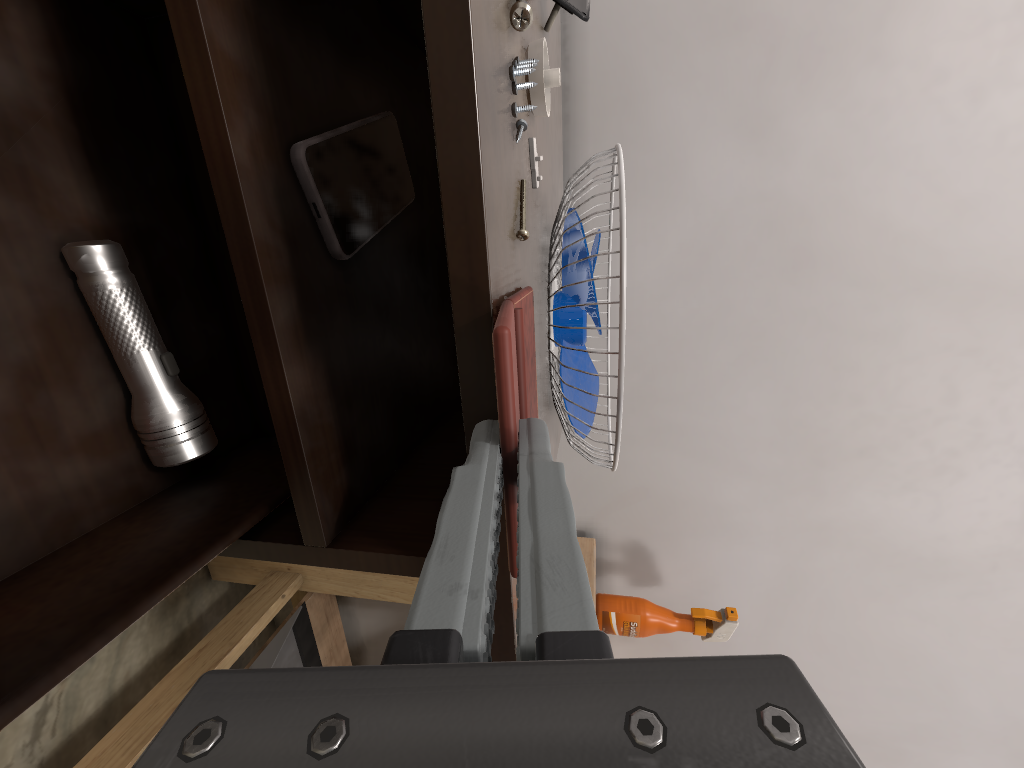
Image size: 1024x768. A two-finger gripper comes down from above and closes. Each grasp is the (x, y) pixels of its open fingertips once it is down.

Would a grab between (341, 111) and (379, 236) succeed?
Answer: Yes

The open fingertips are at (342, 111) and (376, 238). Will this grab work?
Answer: Yes

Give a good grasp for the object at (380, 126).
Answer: [[340, 111], [381, 235]]

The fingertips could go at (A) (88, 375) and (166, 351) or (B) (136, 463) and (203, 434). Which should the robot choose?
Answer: A

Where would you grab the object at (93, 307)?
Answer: [[77, 366], [169, 350]]

